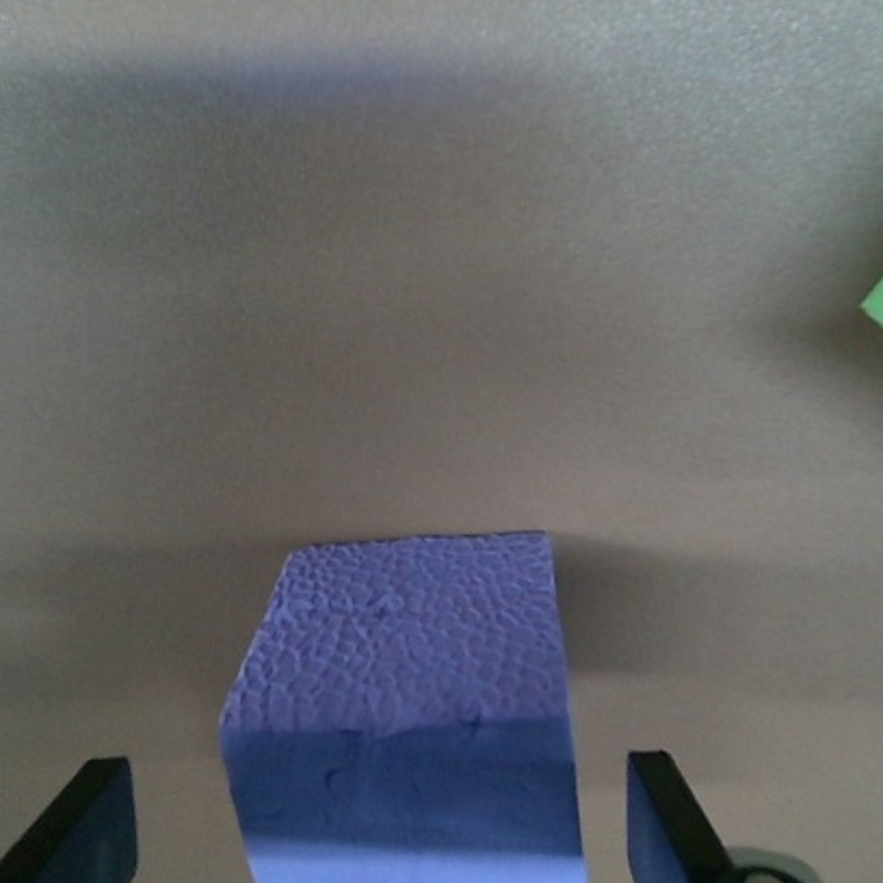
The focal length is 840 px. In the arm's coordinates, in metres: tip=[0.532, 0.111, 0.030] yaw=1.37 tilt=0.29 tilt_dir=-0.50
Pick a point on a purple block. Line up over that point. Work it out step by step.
Purple block: at (401, 771)
Spot straight below the gripper: (382, 765)
Error right in the picture: about 0.008 m
Error up in the picture: about 0.023 m
Picture right, in the arm's axes = (cos(yaw), sin(yaw)) = (cos(1.37), sin(1.37)) = (0.199, 0.980)
Picture up, in the arm's axes = (-sin(yaw), cos(yaw)) = (-0.980, 0.199)
Move = error right * picture right + error up * picture up = 0.008 * (0.199, 0.980) + 0.023 * (-0.980, 0.199) = (-0.021, 0.012) m
Target = tip + move = (0.532, 0.111) + (-0.021, 0.012) = (0.511, 0.123) m
Length of the move = sqrt((-0.021)^2 + 0.012^2) = 0.024 m
Lined up before the move (within 0.02 m)? 0.024 >= 0.02, so no
